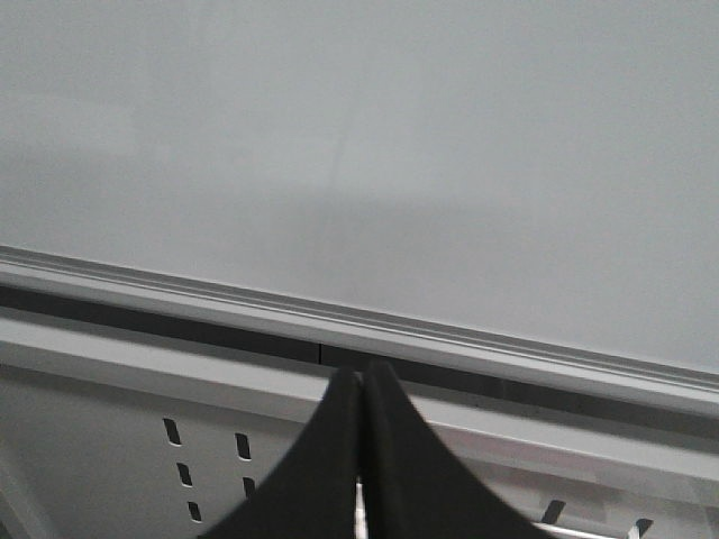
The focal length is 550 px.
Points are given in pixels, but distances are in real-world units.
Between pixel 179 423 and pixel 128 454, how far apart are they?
55 millimetres

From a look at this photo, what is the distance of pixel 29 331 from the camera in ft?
0.988

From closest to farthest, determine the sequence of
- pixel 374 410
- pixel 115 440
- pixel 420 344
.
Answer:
pixel 374 410
pixel 420 344
pixel 115 440

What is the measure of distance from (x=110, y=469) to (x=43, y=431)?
0.159 feet

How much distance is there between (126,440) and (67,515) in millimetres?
135

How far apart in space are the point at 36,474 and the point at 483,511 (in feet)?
1.383

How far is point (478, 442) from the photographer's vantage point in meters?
0.279

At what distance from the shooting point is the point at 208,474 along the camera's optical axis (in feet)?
1.143

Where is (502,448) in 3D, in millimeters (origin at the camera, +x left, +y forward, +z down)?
(-70, 278, 96)

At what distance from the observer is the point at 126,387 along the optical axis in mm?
311

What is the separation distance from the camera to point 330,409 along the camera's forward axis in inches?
3.69

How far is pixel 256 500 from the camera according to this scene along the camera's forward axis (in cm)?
6.8

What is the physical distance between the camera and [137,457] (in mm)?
349

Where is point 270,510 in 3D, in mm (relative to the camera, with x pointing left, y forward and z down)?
(11, 66, 30)

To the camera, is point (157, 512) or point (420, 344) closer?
point (420, 344)

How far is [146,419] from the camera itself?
325 millimetres

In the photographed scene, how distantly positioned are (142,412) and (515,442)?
0.687 ft

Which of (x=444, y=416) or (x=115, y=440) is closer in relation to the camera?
(x=444, y=416)

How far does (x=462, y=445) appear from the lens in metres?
0.281

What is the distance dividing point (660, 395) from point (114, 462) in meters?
0.324

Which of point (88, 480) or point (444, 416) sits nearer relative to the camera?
point (444, 416)

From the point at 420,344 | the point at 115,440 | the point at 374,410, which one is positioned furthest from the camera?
the point at 115,440

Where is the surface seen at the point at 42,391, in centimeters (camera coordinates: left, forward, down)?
(18.8, 32.4, 7.8)
